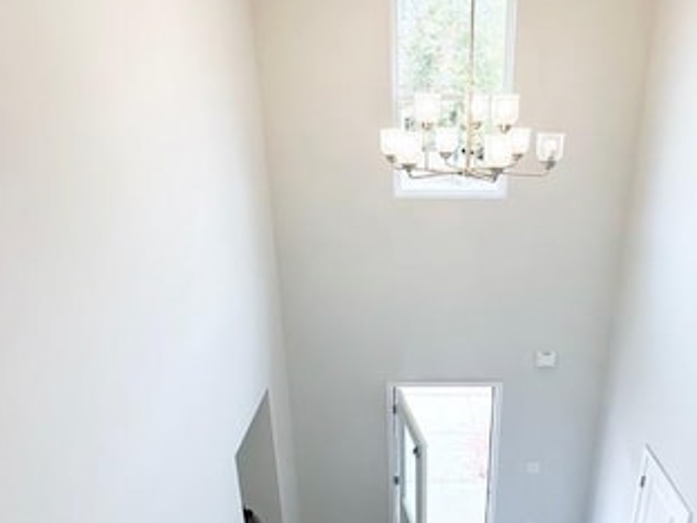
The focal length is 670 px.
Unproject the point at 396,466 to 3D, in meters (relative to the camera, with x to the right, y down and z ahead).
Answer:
(0.43, 1.79, 5.67)

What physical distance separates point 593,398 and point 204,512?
11.5 ft

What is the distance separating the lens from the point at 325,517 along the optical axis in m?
5.90

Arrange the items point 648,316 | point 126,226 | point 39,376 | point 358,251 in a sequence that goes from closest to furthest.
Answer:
point 39,376, point 126,226, point 648,316, point 358,251

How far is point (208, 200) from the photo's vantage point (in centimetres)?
356

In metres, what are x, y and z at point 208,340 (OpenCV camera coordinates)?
(-0.69, 0.41, 3.44)

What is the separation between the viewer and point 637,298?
459 cm

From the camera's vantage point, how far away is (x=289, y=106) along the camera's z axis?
191 inches

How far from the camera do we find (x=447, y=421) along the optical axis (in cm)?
742

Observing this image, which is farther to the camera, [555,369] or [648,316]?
[555,369]

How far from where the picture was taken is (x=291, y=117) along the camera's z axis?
4.87 metres

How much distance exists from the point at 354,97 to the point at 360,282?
54.7 inches

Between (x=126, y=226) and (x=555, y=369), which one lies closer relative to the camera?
(x=126, y=226)

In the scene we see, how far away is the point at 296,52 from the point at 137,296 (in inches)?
105

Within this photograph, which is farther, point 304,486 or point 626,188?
point 304,486

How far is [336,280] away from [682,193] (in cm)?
257

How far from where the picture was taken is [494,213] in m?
4.98

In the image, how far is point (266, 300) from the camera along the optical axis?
484 centimetres

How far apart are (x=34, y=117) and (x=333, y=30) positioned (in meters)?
3.06

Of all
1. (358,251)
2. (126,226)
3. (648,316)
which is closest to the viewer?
(126,226)

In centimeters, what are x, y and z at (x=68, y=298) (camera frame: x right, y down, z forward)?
(-82, 12, 206)

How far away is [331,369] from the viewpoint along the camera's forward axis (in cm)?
550

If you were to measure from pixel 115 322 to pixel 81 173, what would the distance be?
0.52 meters
